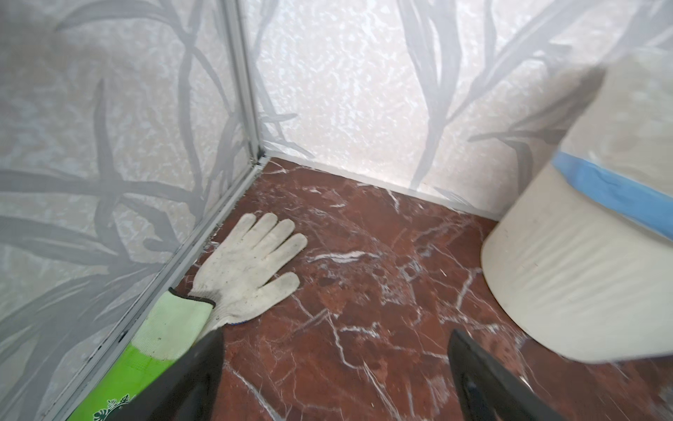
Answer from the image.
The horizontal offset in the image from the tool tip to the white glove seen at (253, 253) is 12.8 centimetres to the left.
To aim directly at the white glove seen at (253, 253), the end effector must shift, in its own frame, down.
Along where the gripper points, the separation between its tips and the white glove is 25.2 centimetres.
